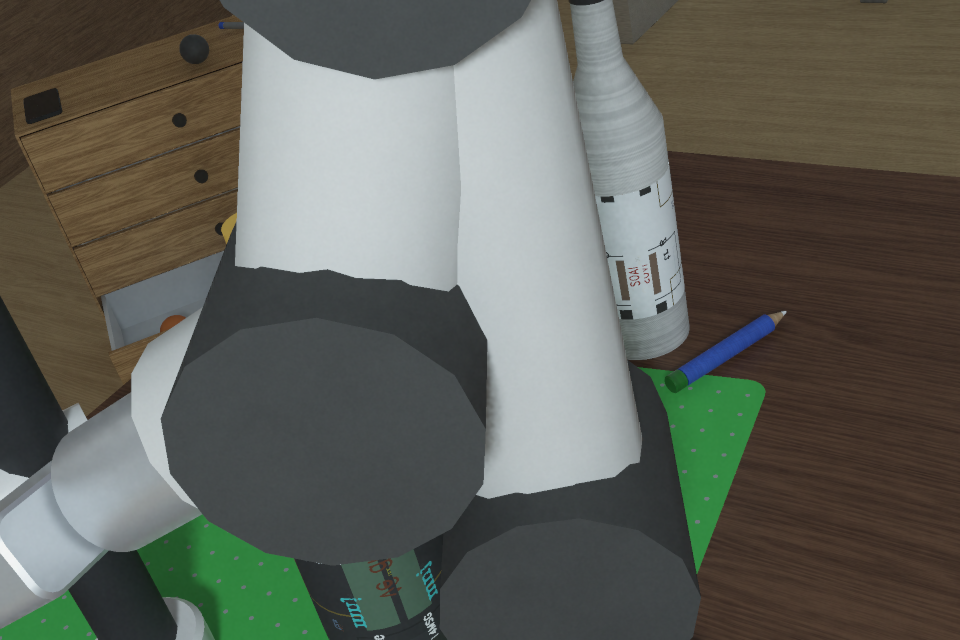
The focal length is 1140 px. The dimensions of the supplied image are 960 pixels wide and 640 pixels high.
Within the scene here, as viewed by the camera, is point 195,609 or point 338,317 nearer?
point 338,317

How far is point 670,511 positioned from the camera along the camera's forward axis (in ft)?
1.505

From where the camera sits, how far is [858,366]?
2.772ft

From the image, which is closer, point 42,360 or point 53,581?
point 53,581

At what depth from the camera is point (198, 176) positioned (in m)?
2.248

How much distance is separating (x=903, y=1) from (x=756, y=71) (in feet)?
1.804

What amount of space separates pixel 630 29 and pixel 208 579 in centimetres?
288.1

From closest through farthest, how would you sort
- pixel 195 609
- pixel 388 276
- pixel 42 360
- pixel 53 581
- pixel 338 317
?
1. pixel 338 317
2. pixel 388 276
3. pixel 53 581
4. pixel 195 609
5. pixel 42 360

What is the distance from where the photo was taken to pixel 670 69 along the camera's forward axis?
3240 mm

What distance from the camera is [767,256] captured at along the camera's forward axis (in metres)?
0.984

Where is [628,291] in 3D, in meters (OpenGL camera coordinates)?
(0.113, 0.022, -0.867)

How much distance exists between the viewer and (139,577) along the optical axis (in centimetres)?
68.2

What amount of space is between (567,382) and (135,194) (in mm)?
1980

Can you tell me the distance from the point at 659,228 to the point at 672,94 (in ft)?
7.742

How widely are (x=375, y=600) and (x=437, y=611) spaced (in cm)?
4.5

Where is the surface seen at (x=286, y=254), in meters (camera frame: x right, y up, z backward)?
(-0.061, 0.021, -0.363)

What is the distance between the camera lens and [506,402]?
0.418 meters

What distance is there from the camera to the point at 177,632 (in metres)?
0.720

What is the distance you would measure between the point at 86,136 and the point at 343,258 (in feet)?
6.432

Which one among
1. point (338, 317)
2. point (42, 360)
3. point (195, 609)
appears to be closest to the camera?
point (338, 317)

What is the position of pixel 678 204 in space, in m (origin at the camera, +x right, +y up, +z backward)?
(0.188, 0.109, -1.084)

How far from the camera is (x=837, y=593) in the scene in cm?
68.4
